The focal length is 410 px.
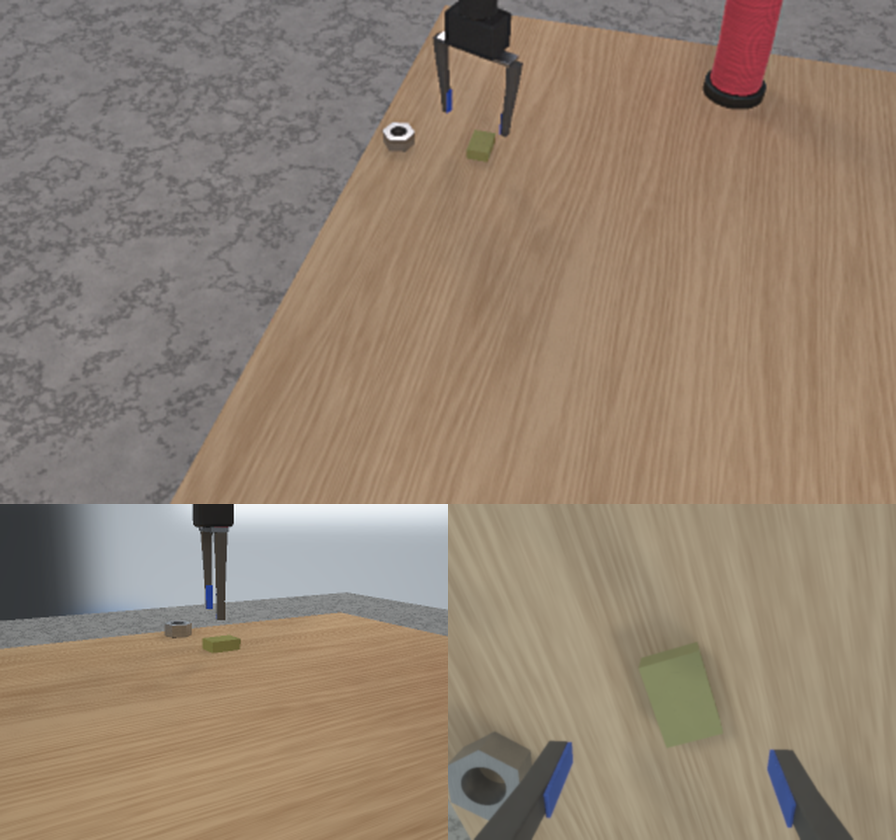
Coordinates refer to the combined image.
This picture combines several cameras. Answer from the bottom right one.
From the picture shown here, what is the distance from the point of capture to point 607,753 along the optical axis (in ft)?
0.767

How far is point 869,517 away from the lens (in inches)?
7.48

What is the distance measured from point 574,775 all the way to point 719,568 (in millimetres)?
141

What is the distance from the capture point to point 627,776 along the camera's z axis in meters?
0.239

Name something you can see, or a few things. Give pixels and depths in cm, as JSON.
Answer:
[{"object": "nut", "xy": [477, 785], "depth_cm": 23.1}]

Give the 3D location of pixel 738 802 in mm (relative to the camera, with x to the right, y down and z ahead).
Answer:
(39, 77, 244)

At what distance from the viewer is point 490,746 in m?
0.217

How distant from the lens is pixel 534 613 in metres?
0.206

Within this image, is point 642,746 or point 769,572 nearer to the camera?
point 769,572

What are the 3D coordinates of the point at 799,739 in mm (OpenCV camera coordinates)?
(71, 37, 230)

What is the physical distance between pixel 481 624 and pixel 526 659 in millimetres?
27

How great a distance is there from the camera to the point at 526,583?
20.1cm

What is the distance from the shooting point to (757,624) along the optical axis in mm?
207

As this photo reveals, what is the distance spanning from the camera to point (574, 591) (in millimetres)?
203

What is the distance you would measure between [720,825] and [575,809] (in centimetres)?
8.8
